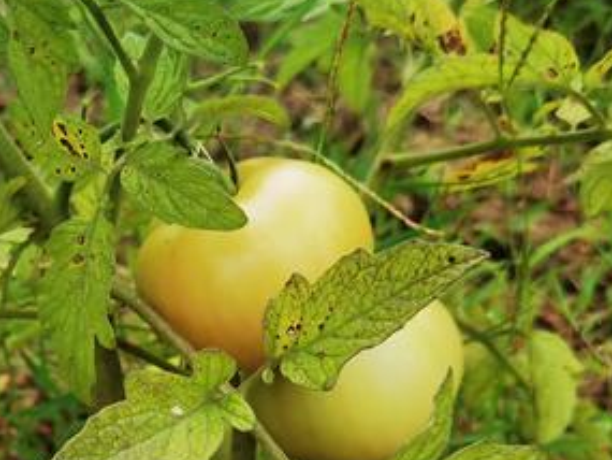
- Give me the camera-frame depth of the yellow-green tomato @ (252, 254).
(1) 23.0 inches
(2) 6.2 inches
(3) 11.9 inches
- 1
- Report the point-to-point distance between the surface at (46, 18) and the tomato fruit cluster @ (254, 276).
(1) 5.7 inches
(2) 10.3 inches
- 1
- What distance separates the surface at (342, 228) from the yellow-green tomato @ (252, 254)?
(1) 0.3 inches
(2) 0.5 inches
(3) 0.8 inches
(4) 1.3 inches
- 4
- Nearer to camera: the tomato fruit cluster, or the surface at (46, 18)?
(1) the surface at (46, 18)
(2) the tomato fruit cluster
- 1
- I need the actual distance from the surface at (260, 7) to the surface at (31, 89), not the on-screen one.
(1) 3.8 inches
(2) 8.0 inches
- 2
